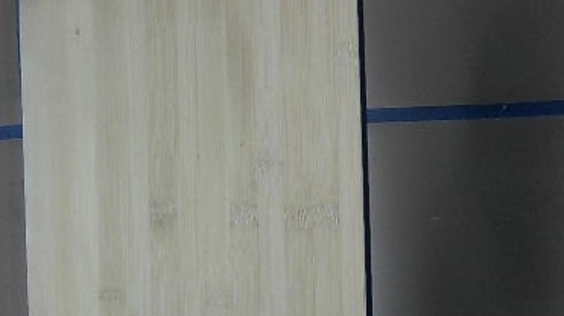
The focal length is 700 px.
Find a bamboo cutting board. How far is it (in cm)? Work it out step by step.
Pixel: (193, 119)
Opposite edges: (28, 228), (362, 218)
Size in the image = √((362 − 28)² + (228 − 218)²) = 334 px
Actual size ≈ 24.6 cm
Distance = focal length × actual size ÷ size in the image = 700 × 24.6 ÷ 334 = 51.6 cm
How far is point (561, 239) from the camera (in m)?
0.490
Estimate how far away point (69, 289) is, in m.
0.515
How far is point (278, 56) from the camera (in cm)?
50.0
